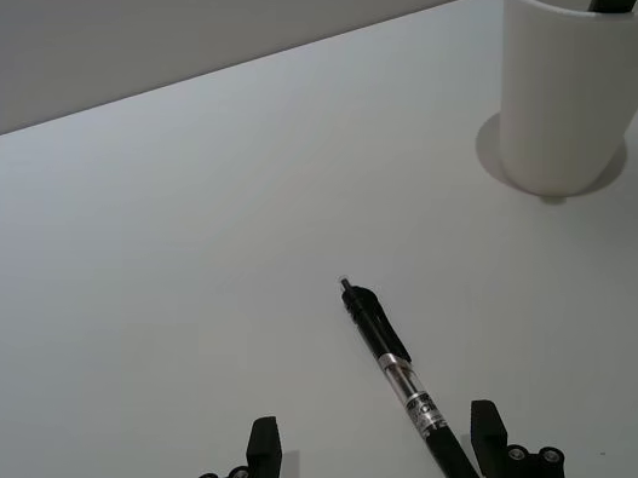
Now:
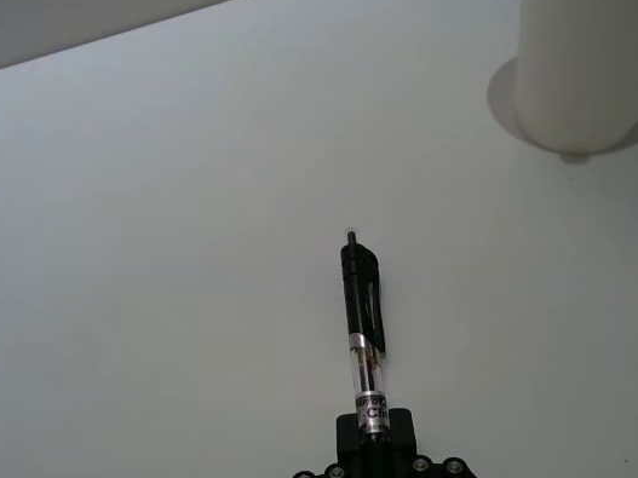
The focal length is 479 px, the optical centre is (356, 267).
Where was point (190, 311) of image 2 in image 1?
[220, 336]
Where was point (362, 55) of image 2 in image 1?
[365, 110]
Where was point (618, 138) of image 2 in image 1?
[589, 182]
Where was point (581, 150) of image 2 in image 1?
[558, 193]
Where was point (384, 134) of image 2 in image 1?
[386, 180]
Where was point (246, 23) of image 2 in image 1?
[260, 82]
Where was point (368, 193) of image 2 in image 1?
[374, 231]
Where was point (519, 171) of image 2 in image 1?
[505, 211]
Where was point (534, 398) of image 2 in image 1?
[523, 406]
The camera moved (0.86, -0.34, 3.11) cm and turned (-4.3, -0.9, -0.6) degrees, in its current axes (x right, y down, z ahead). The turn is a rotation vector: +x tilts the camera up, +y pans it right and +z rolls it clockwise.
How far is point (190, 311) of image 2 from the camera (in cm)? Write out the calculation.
Match in image 1: (220, 336)
Lens distortion: small
Without the rotation = (220, 336) rotated by (4.3, 0.9, 0.6) degrees = (229, 298)
Parallax in x = 229 - 190 = 39 px
Pixels from centre = 229 - 356 = -127 px
Depth = (focal length · move right - pixels from centre · move ahead) / parallax = (479 · 0.86 - (-127) · 3.11) / 39 = (411.94 - (-394.97)) / 39 = 806.91 / 39 = 20.7 cm
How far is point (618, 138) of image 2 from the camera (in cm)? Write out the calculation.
Match in image 1: (589, 182)
Lens distortion: small
Without the rotation = (589, 182) rotated by (4.3, 0.9, 0.6) degrees = (603, 146)
Parallax in x = 603 - 618 = -15 px
Pixels from centre = 603 - 356 = 247 px
Depth = (focal length · move right - pixels from centre · move ahead) / parallax = (479 · 0.86 - 247 · 3.11) / (-15) = (411.94 - 768.17) / (-15) = -356.23 / (-15) = 23.7 cm
